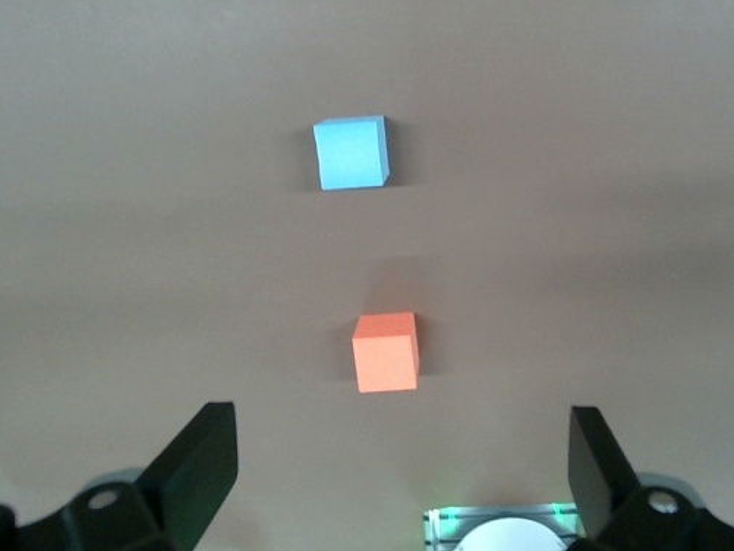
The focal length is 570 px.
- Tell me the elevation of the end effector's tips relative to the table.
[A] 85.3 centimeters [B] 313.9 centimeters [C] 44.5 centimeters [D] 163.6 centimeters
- C
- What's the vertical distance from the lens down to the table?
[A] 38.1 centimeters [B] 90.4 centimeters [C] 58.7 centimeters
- C
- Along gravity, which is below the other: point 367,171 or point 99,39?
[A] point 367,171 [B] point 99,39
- B
